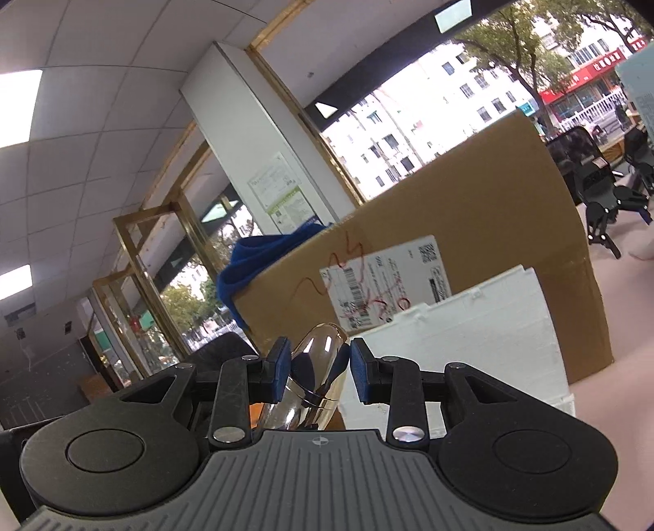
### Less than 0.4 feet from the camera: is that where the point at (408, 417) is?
Yes.

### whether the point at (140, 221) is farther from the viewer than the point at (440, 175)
Yes.

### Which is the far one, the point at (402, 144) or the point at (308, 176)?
point at (402, 144)

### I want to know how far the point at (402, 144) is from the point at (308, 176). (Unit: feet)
7.5

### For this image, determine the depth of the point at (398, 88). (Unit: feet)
10.2

